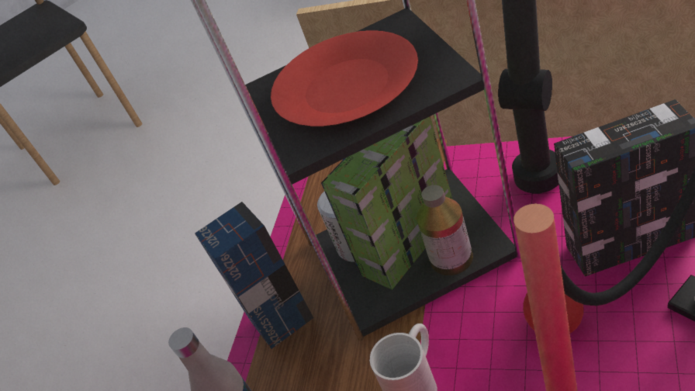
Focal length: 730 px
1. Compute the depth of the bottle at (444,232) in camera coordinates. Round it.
100 cm
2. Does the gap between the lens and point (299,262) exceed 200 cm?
no
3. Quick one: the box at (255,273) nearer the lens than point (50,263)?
yes
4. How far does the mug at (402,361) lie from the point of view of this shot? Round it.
97 cm
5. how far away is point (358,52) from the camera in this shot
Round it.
96 cm
